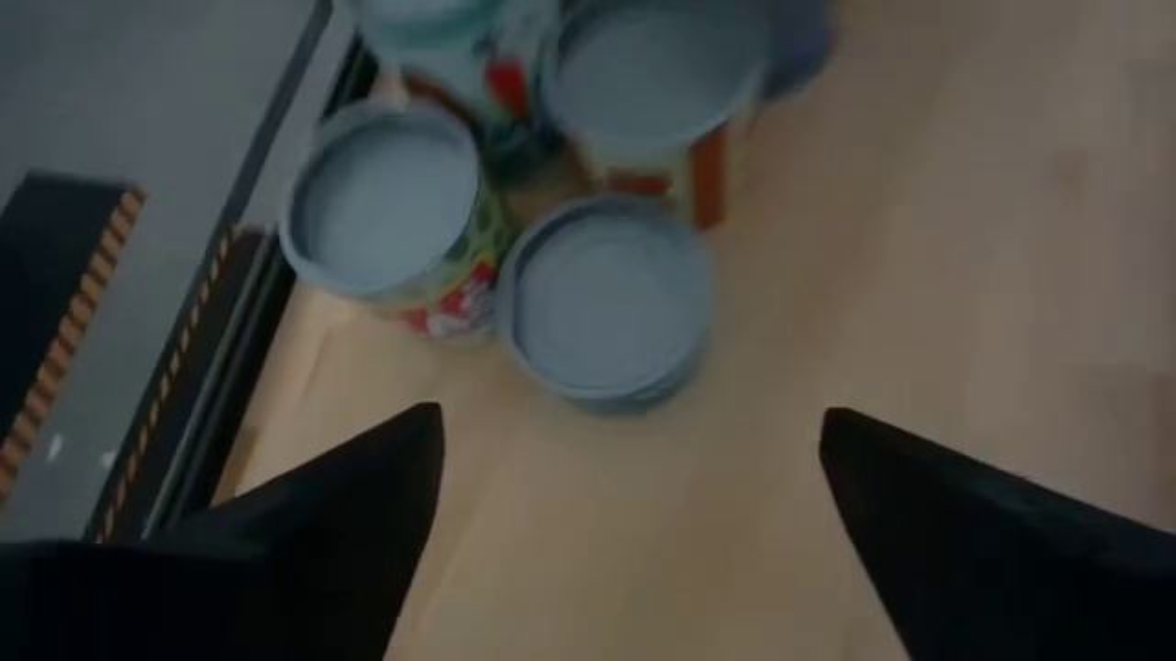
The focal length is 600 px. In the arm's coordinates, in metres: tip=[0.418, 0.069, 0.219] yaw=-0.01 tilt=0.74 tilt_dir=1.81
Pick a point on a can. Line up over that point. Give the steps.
Can: at (394, 228)
Going straight down, the gripper lands at: (683, 490)
Error right in the image ≈ -0.074 m
Error up in the image ≈ 0.067 m
Image right, in the arm's axes = (cos(yaw), sin(yaw)) = (cos(-0.01), sin(-0.01)) = (1.000, -0.010)
Image up, in the arm's axes = (-sin(yaw), cos(yaw)) = (0.010, 1.000)
Move = error right × image right + error up × image up = -0.074 × (1.000, -0.010) + 0.067 × (0.010, 1.000) = (-0.073, 0.068) m
New position = tip + move = (0.418, 0.069) + (-0.073, 0.068) = (0.345, 0.137) m
Distance to move = √((-0.073)² + 0.068²) = 0.100 m
Already lined up (within 0.02 m)? 0.100 ≥ 0.02, so no
